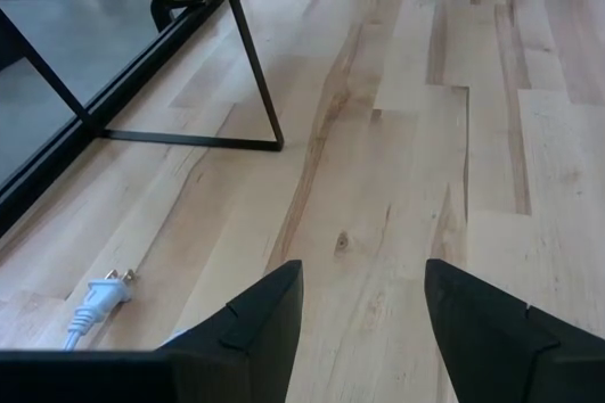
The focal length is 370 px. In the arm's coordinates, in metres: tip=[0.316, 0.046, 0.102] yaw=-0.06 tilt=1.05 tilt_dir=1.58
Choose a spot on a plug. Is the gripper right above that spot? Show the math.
Plug: at (104, 293)
Going straight down, the gripper lands at: (375, 382)
Offset right in the image ≈ -0.167 m
Offset up in the image ≈ 0.051 m
Image right, in the arm's axes = (cos(yaw), sin(yaw)) = (cos(-0.06), sin(-0.06)) = (0.998, -0.060)
Image up, in the arm's axes = (-sin(yaw), cos(yaw)) = (0.060, 0.998)
Move = offset right * image right + offset up * image up = -0.167 * (0.998, -0.060) + 0.051 * (0.060, 0.998) = (-0.164, 0.061) m
New position = tip + move = (0.316, 0.046) + (-0.164, 0.061) = (0.152, 0.107) m
Distance to move = sqrt((-0.164)^2 + 0.061^2) = 0.175 m
Lined up (within 0.02 m)? 0.175 >= 0.02, so no
